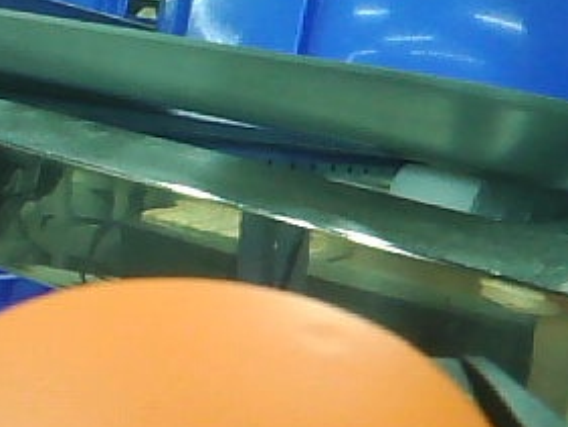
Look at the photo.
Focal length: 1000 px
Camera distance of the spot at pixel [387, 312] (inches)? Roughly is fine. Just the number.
9

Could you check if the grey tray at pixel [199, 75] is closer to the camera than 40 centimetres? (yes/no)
yes

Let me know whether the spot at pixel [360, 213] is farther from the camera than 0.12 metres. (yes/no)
yes

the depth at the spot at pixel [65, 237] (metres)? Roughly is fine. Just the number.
0.28

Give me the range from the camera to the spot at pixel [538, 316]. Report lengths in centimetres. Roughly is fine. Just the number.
22

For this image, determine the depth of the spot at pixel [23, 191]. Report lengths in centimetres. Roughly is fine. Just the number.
28

